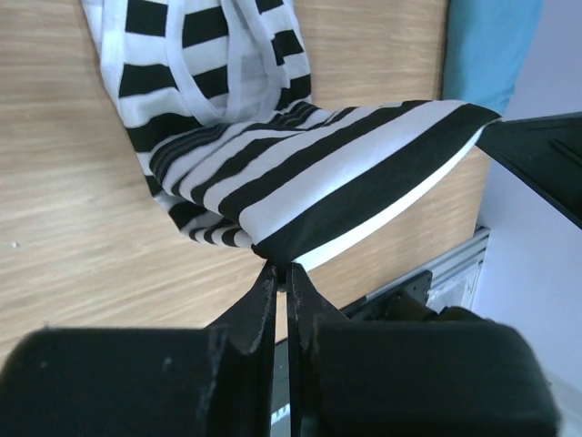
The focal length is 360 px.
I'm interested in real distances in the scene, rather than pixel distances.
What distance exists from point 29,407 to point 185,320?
32.4 cm

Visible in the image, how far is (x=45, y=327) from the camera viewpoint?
0.26m

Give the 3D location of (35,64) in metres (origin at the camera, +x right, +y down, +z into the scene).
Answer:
(-0.150, -0.091, 0.206)

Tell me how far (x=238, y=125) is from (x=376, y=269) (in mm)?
333

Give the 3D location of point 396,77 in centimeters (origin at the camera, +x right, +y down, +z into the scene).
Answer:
(11.8, -16.1, 40.0)

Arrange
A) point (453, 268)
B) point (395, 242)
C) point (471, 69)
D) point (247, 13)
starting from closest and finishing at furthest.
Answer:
1. point (247, 13)
2. point (471, 69)
3. point (395, 242)
4. point (453, 268)

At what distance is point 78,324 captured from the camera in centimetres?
27.2

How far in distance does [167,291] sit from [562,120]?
0.989 feet

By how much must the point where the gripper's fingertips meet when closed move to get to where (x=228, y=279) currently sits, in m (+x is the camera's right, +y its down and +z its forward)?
(-0.058, 0.040, 0.200)

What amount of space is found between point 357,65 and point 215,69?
0.16m

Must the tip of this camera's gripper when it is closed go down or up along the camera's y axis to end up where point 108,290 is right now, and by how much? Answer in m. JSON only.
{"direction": "down", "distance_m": 0.037}

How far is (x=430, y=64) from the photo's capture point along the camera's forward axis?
1.403ft

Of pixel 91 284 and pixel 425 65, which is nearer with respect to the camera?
pixel 91 284

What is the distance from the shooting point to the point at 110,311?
285mm

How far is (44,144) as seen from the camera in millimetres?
221

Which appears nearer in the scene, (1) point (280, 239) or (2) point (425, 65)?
(1) point (280, 239)

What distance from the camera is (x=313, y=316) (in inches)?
3.32

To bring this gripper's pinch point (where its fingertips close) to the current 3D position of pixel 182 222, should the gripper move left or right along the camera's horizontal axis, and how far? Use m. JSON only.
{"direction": "left", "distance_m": 0.075}

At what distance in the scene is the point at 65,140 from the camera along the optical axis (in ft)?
0.75

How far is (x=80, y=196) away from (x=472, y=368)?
0.27m

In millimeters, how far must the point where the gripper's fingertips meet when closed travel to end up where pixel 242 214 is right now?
28

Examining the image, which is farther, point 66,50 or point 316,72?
point 316,72

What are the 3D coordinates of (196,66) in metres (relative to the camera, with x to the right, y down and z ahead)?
(-0.070, -0.113, 0.260)

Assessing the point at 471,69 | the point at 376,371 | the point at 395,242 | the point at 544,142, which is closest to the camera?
the point at 376,371

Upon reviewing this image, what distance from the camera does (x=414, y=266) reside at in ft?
1.89

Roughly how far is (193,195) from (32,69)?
12.3 centimetres

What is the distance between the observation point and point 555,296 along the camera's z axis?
651 millimetres
